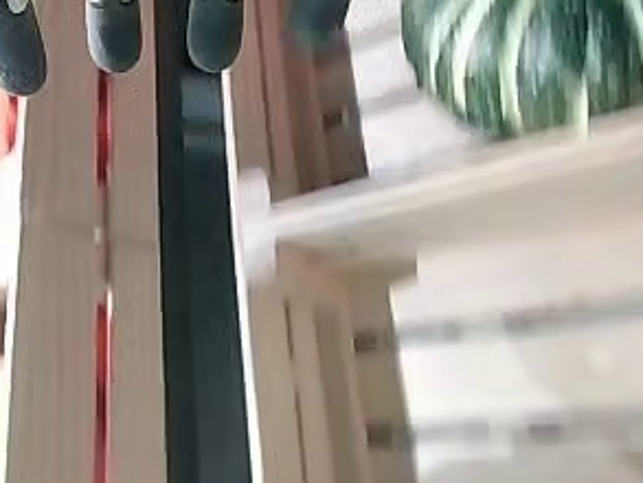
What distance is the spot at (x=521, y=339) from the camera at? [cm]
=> 57.5 cm.
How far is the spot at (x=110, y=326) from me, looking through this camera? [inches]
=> 18.2 in.
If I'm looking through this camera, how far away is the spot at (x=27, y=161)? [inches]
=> 17.4 in.
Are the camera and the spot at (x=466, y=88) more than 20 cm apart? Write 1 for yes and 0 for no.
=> 1
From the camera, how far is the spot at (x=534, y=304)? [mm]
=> 578 mm.
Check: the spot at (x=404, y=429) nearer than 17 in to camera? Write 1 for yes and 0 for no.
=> 0
